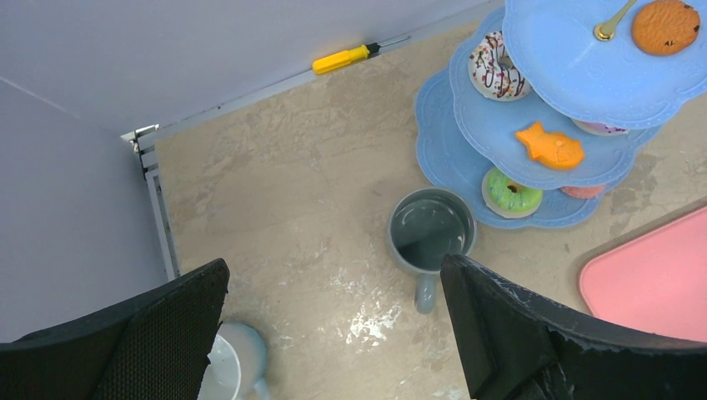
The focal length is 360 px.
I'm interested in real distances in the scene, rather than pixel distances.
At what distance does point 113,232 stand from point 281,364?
0.27 metres

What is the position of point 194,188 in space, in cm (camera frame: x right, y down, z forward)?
(-22.9, -2.1, 49.8)

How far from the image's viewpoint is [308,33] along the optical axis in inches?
18.56

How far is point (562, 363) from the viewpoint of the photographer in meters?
0.07

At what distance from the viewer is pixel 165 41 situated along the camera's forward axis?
16.09 inches

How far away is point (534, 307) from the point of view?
89 millimetres

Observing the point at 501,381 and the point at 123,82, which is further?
the point at 123,82

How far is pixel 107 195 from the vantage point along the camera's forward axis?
469 millimetres

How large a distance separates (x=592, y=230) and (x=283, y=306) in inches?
15.29

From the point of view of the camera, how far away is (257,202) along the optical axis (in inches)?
19.02

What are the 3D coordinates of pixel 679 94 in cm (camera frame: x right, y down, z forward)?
(22.0, -7.5, 24.3)

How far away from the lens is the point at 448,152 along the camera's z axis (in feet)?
1.50

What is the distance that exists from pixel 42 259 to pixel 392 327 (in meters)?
0.38

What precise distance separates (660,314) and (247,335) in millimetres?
471

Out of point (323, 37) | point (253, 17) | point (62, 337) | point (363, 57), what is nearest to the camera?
point (62, 337)

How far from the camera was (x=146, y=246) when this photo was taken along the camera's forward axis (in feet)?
1.65

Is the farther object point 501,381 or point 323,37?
point 323,37

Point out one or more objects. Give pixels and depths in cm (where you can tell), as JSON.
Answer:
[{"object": "white mug", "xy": [233, 365]}, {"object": "yellow screwdriver", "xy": [341, 57], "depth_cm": 51.4}, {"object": "grey-green mug", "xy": [429, 235], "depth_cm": 43.5}]
